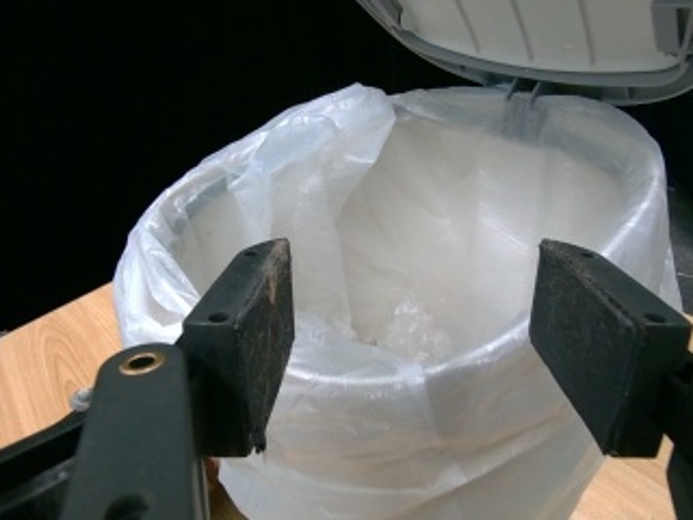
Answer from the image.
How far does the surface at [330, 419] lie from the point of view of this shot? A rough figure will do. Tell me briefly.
The surface at [330, 419] is at a depth of 126 millimeters.
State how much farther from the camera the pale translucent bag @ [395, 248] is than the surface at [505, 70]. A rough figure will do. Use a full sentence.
Along the optical axis, the pale translucent bag @ [395, 248] lies beyond the surface at [505, 70] by 82 millimeters.
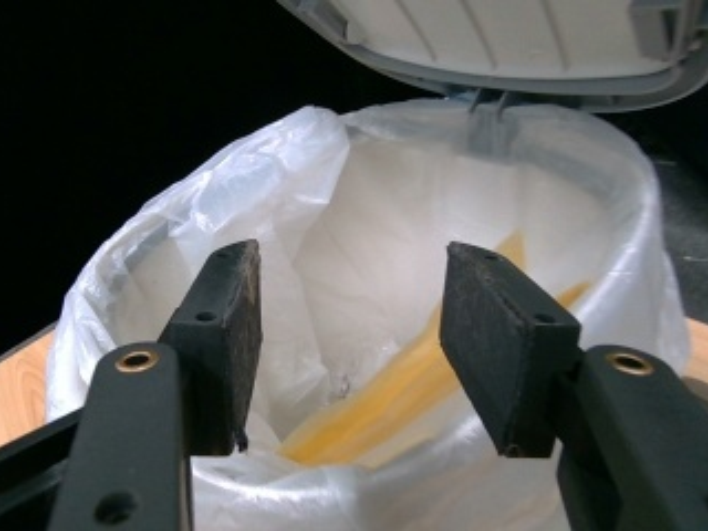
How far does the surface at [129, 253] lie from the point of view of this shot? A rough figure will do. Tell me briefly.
The surface at [129, 253] is at a depth of 207 millimeters.
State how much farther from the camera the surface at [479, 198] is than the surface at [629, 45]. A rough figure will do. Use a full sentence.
Along the optical axis, the surface at [479, 198] lies beyond the surface at [629, 45] by 85 millimeters.
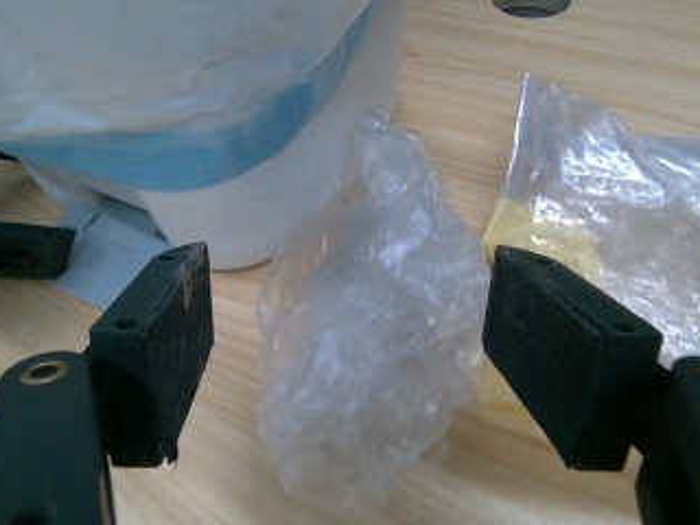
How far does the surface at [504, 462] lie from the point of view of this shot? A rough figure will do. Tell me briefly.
The surface at [504, 462] is at a depth of 159 millimeters.
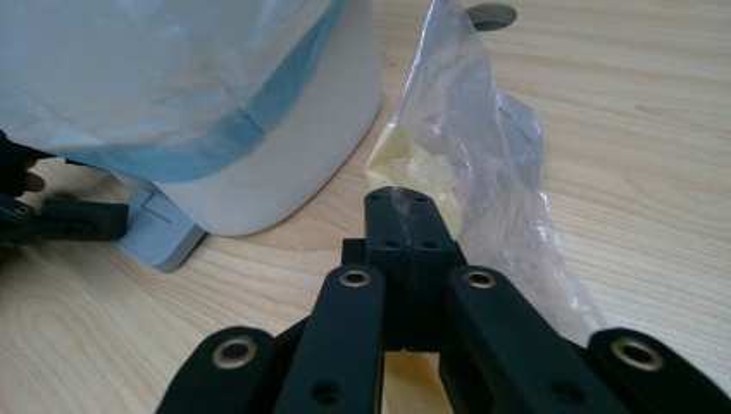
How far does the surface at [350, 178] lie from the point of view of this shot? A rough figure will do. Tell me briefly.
The surface at [350, 178] is at a depth of 239 millimeters.
